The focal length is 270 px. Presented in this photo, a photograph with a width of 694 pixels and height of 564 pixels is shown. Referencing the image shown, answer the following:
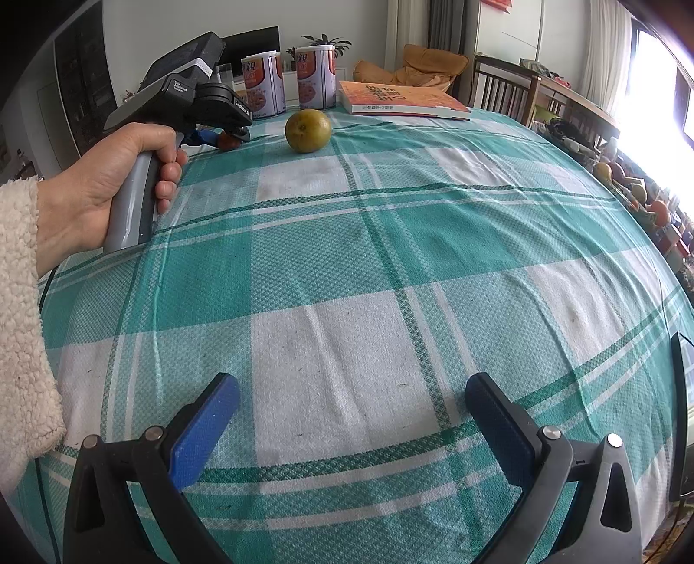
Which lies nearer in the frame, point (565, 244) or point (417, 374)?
point (417, 374)

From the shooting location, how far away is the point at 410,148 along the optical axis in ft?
0.820

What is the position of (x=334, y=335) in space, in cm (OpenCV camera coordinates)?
(-0.8, 1.7, 12.5)

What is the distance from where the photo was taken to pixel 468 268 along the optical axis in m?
0.150

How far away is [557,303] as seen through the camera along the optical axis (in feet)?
0.439

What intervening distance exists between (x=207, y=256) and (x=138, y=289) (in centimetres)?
5.8

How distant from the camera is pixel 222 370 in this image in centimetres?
11.2

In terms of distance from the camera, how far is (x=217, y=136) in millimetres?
255

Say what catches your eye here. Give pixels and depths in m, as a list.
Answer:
- tangerine (227, 141): 0.253 m

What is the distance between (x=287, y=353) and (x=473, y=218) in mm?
160

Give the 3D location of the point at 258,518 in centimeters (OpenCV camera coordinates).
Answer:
(-3.6, 8.7, 7.4)

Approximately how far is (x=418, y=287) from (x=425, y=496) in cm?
10.3

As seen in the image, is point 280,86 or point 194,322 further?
point 280,86

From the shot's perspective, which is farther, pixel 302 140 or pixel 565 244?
pixel 302 140

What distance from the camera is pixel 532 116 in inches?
45.17

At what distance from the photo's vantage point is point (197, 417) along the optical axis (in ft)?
0.236

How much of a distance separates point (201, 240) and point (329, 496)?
0.177 m

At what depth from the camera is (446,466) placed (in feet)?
0.287
